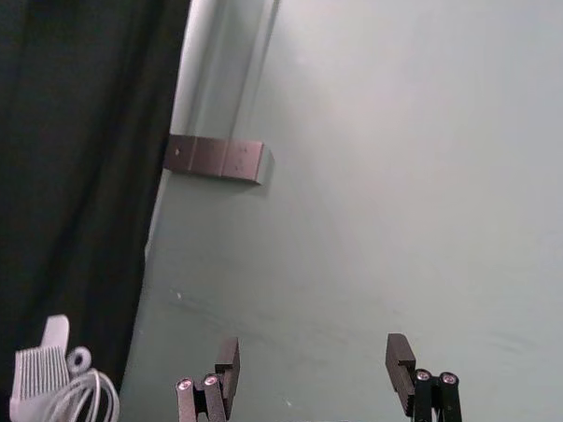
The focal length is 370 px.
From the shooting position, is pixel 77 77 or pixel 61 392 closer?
pixel 61 392

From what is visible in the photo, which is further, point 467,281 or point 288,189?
point 288,189

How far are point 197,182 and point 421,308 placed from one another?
0.566 meters

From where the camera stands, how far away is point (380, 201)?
0.715 meters

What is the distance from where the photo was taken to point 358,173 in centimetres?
73.9

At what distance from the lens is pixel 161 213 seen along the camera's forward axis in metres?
0.920

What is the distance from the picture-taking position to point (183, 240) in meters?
0.883

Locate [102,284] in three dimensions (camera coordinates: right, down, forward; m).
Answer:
(-0.411, 0.168, 0.844)

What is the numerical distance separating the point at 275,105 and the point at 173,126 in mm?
268

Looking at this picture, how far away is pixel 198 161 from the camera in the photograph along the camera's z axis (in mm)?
848

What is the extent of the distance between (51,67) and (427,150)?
2.455 feet

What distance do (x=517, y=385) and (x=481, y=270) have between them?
190 millimetres

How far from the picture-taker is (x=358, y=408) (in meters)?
0.677

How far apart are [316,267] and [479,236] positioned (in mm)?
307

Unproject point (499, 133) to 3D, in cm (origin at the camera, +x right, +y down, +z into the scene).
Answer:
(39.1, -13.8, 64.8)

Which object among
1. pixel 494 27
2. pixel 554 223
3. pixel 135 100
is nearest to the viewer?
pixel 554 223

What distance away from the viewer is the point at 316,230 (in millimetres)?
757

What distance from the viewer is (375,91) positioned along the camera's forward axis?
0.746 meters

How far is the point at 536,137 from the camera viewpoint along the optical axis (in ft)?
2.052

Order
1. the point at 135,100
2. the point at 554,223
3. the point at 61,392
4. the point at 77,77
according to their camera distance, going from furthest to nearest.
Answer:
1. the point at 135,100
2. the point at 77,77
3. the point at 554,223
4. the point at 61,392

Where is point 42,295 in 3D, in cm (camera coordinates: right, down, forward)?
(-50.4, 17.8, 77.6)

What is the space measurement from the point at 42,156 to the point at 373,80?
685mm

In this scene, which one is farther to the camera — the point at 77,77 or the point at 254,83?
the point at 254,83
